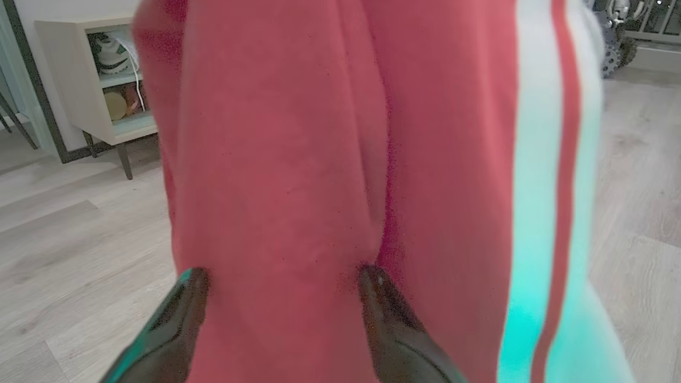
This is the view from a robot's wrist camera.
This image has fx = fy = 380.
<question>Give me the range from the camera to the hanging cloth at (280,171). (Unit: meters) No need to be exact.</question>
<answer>0.11m</answer>
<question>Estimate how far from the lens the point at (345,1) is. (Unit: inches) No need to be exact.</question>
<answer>4in</answer>
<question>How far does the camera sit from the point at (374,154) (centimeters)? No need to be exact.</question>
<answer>12cm</answer>
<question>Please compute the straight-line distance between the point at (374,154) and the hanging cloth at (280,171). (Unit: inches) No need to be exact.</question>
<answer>1in</answer>
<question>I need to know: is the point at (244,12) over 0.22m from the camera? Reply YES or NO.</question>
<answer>NO</answer>
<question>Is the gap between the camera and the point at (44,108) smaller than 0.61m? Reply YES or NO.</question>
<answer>NO</answer>
